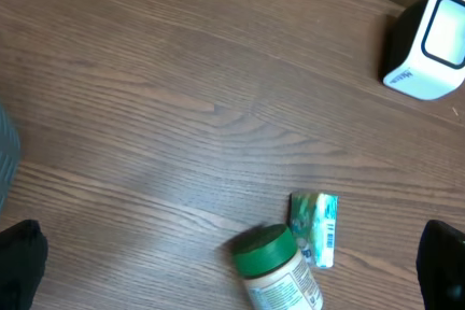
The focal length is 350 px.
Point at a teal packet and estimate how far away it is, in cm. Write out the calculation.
Pixel: (313, 206)
Endpoints: (310, 263), (314, 192)
Span in pixels = sqrt((314 - 310)**2 + (263 - 192)**2) = 71 px
Physical span ~ 7.3 cm
Distance = focal length * physical span / span in pixels = 350 * 7.3 / 71 = 36.0 cm
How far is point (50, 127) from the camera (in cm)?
37.0
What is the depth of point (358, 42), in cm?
50.3
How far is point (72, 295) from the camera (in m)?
0.340
